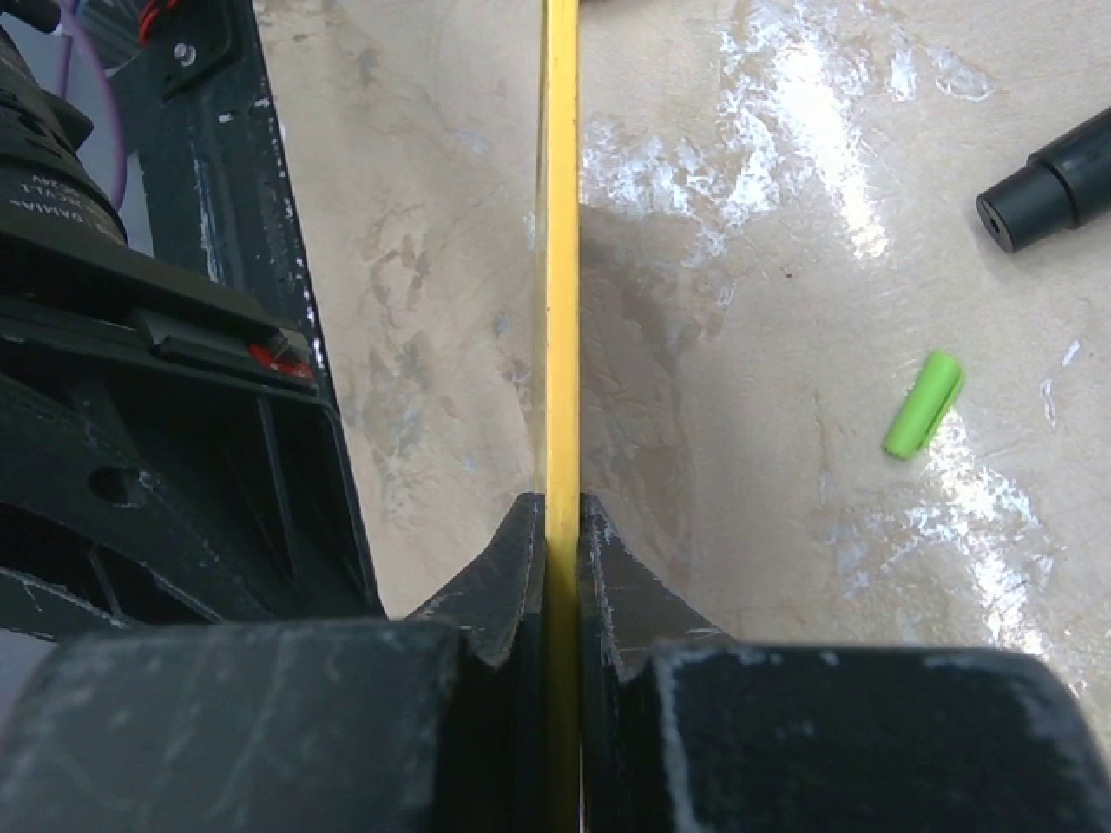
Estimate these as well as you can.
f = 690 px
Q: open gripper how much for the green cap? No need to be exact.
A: About 16 mm
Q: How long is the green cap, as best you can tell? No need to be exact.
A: About 42 mm
